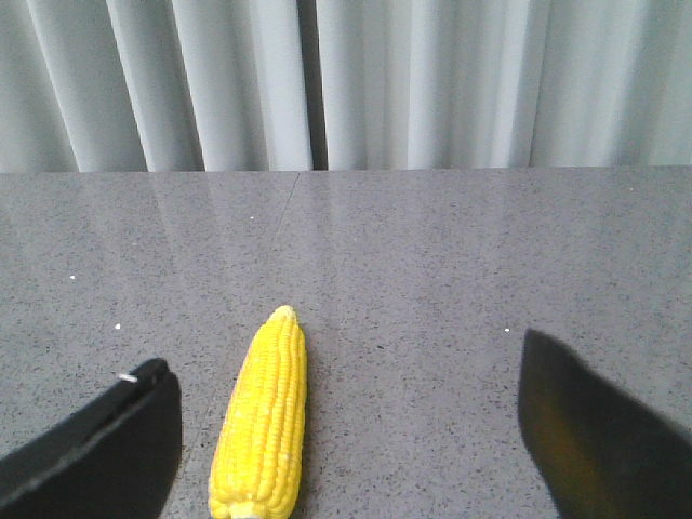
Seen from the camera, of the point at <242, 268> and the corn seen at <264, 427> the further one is the point at <242, 268>.
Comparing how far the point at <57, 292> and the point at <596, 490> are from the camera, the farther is the point at <57, 292>.
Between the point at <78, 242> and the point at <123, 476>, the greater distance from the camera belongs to the point at <78, 242>.
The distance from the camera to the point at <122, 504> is 9.0cm.
